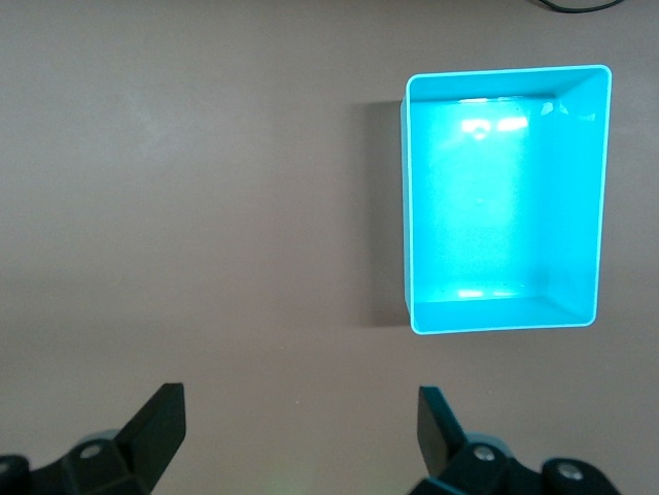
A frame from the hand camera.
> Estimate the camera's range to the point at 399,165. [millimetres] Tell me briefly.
Looking through the camera, the point at 399,165 is about 583 millimetres away.
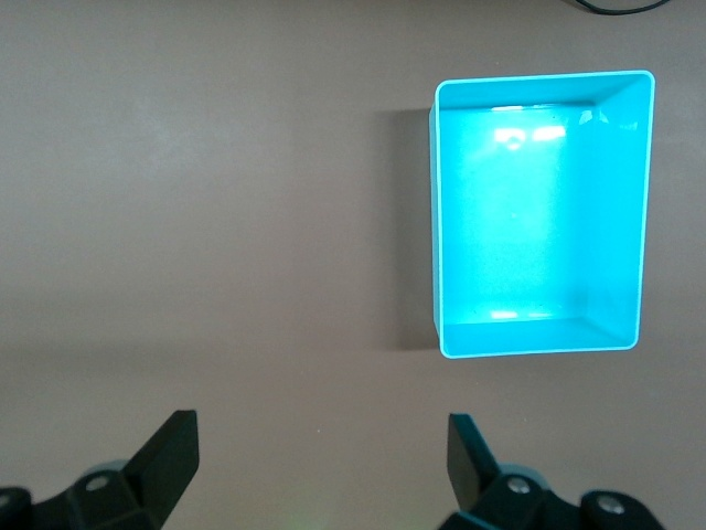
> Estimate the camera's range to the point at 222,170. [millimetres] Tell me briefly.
Looking through the camera, the point at 222,170 is about 583 millimetres away.
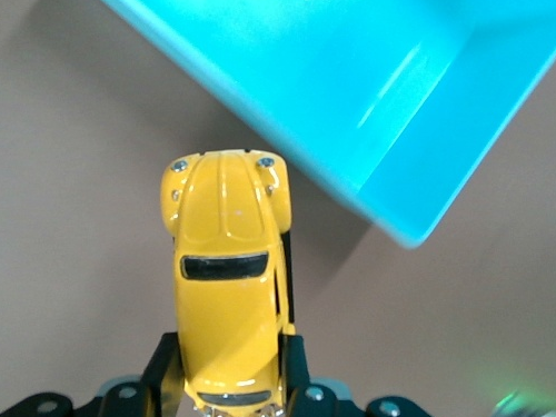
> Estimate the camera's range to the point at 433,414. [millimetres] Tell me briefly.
Looking through the camera, the point at 433,414 is about 528 millimetres away.
